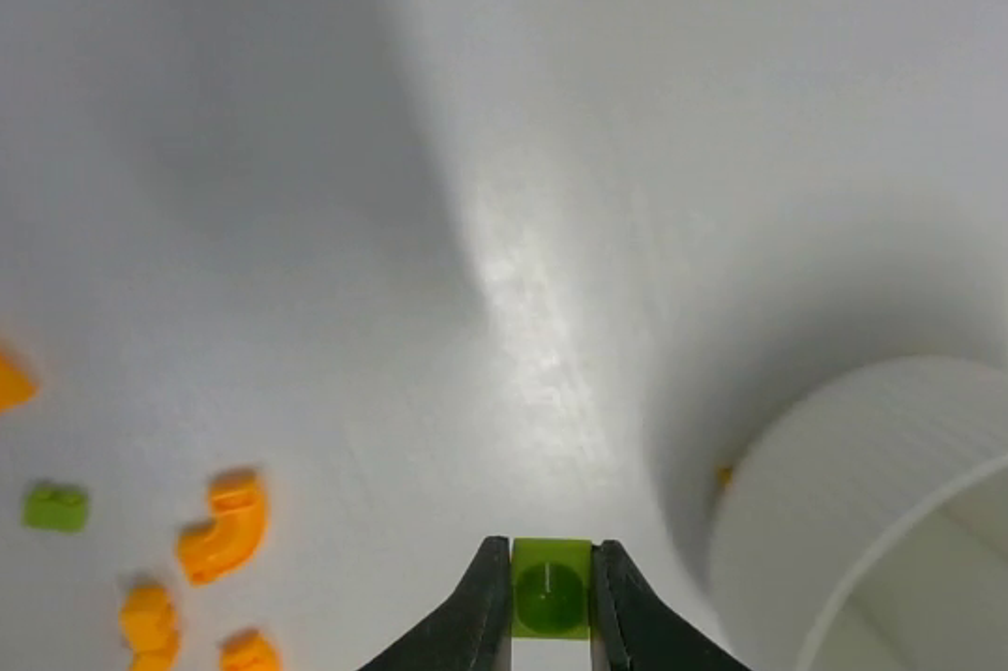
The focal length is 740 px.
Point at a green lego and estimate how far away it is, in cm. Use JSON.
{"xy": [549, 570], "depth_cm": 13.8}
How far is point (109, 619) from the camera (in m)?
0.257
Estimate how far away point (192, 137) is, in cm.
20.0
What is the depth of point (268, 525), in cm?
25.4
